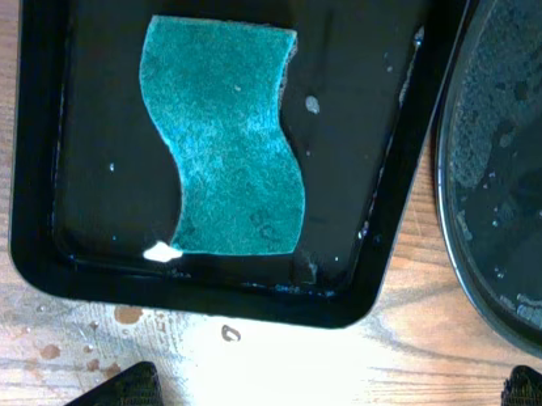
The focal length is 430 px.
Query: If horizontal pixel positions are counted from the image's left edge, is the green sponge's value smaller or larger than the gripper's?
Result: smaller
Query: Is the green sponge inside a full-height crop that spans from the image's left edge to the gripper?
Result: yes
